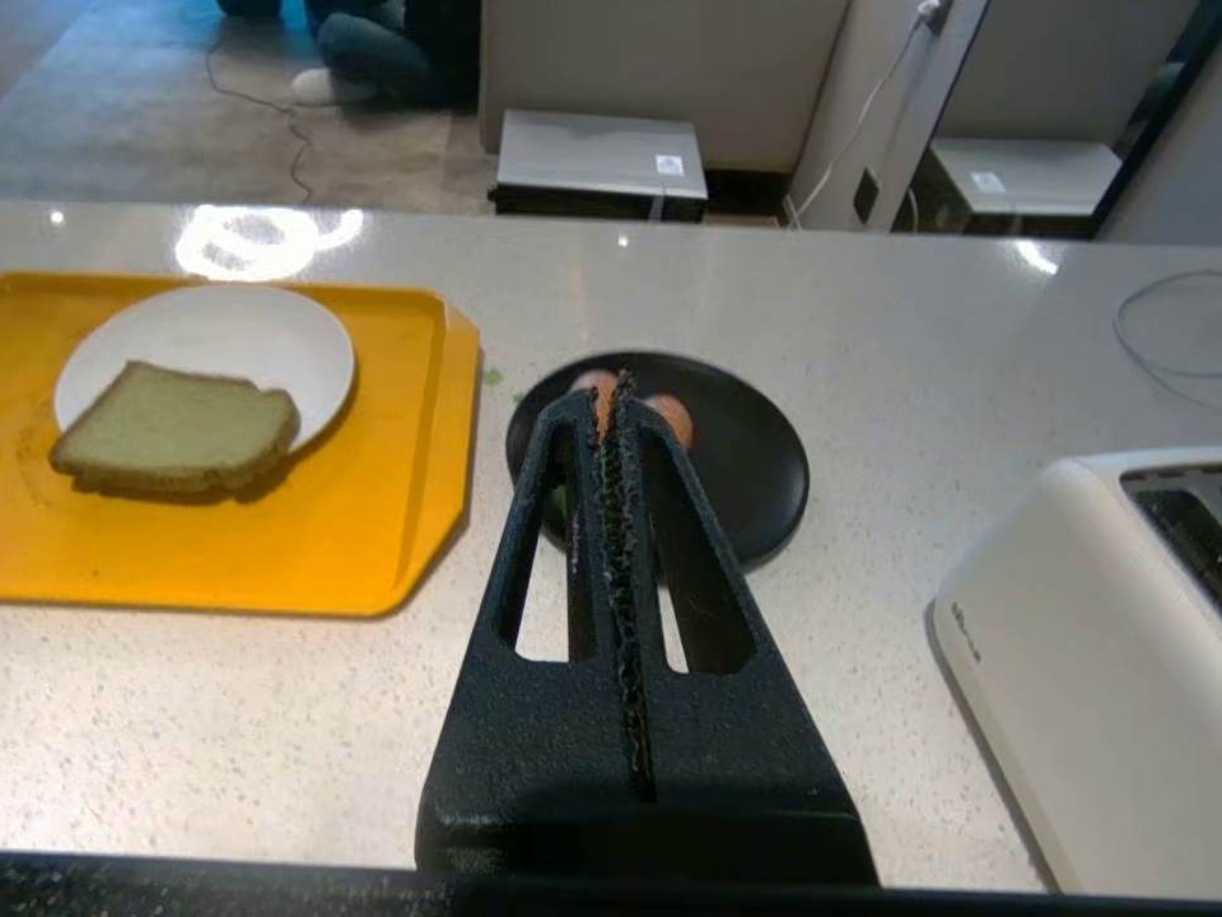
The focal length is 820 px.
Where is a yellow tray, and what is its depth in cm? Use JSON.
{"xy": [321, 549], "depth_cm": 51.8}
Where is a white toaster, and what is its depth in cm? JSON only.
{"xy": [1130, 615], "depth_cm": 34.1}
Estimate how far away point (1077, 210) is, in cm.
198.0
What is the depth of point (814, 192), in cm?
215.6
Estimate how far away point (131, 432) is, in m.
0.530
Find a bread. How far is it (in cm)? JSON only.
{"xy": [180, 431], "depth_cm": 53.4}
